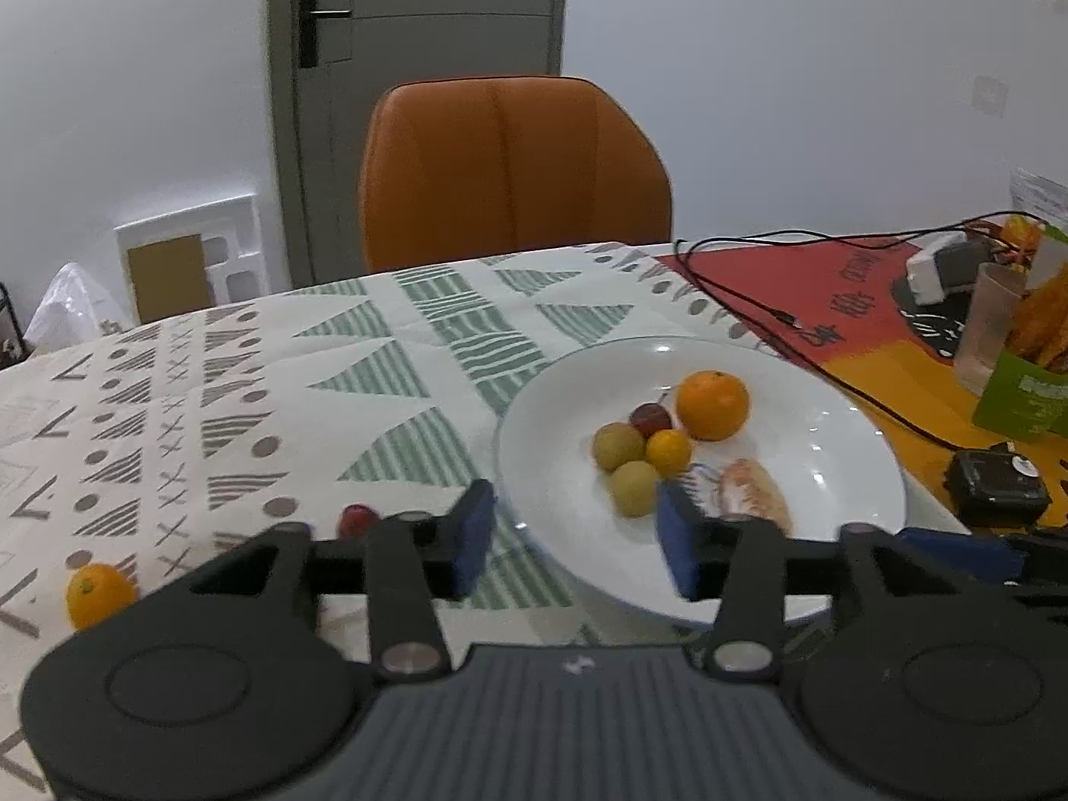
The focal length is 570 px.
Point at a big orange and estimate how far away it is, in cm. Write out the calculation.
Pixel: (713, 401)
Edge pixels: (676, 405), (749, 405)
Size in the image = 749 - 676 = 73 px
Real size ≈ 4.2 cm
Depth = focal length · real size / size in the image = 570 · 4.2 / 73 = 32.8 cm
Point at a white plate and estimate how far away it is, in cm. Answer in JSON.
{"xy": [827, 456], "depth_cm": 28.9}
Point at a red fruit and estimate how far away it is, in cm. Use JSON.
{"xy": [354, 514], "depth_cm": 23.5}
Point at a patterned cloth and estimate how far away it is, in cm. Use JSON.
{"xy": [155, 446], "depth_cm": 27.4}
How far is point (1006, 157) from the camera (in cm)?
57.7
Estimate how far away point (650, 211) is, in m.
0.833
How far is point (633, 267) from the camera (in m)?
0.507
